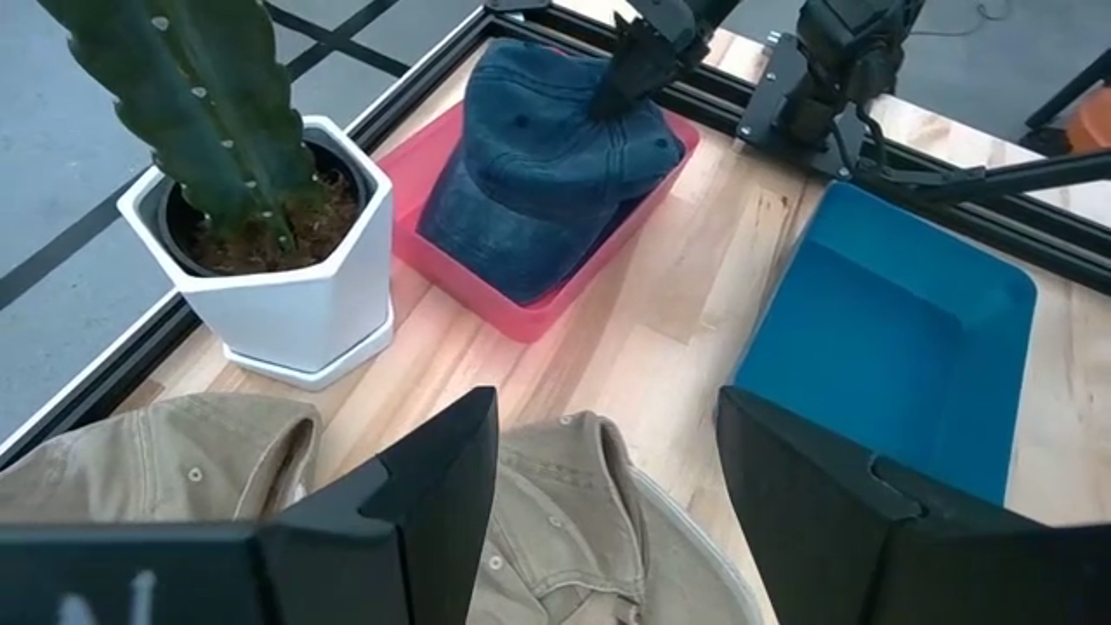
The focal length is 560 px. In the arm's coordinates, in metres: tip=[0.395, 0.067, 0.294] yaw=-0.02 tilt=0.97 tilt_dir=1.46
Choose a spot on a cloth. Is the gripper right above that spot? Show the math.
Cloth: at (599, 556)
Where the gripper would land: (515, 619)
Gap right in the image: about 0.050 m
Gap up in the image: about 0.033 m
Image right, in the arm's axes = (cos(yaw), sin(yaw)) = (cos(-0.02), sin(-0.02)) = (1.000, -0.020)
Image up, in the arm's axes = (-sin(yaw), cos(yaw)) = (0.020, 1.000)
Move = gap right * image right + gap up * image up = 0.050 * (1.000, -0.020) + 0.033 * (0.020, 1.000) = (0.051, 0.032) m
Goal = tip + move = (0.395, 0.067) + (0.051, 0.032) = (0.446, 0.099) m
Distance to move = sqrt(0.051^2 + 0.032^2) = 0.060 m
Lined up (within 0.02 m)? 0.060 >= 0.02, so no
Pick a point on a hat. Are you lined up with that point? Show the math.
Hat: at (549, 174)
Where the gripper would land: (515, 619)
Gap right in the image: about 0.004 m
Gap up in the image: about 0.279 m
Image right, in the arm's axes = (cos(yaw), sin(yaw)) = (cos(-0.02), sin(-0.02)) = (1.000, -0.020)
Image up, in the arm's axes = (-sin(yaw), cos(yaw)) = (0.020, 1.000)
Move = gap right * image right + gap up * image up = 0.004 * (1.000, -0.020) + 0.279 * (0.020, 1.000) = (0.010, 0.279) m
Goal = tip + move = (0.395, 0.067) + (0.010, 0.279) = (0.405, 0.346) m
Distance to move = sqrt(0.010^2 + 0.279^2) = 0.279 m
Lined up (within 0.02 m)? 0.279 >= 0.02, so no
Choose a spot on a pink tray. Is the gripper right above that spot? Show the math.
Pink tray: at (414, 164)
Where the gripper would land: (515, 619)
Gap right in the image: about -0.107 m
Gap up in the image: about 0.333 m
Image right, in the arm's axes = (cos(yaw), sin(yaw)) = (cos(-0.02), sin(-0.02)) = (1.000, -0.020)
Image up, in the arm's axes = (-sin(yaw), cos(yaw)) = (0.020, 1.000)
Move = gap right * image right + gap up * image up = -0.107 * (1.000, -0.020) + 0.333 * (0.020, 1.000) = (-0.100, 0.335) m
Goal = tip + move = (0.395, 0.067) + (-0.100, 0.335) = (0.295, 0.402) m
Distance to move = sqrt((-0.100)^2 + 0.335^2) = 0.350 m
Lined up (within 0.02 m)? 0.350 >= 0.02, so no
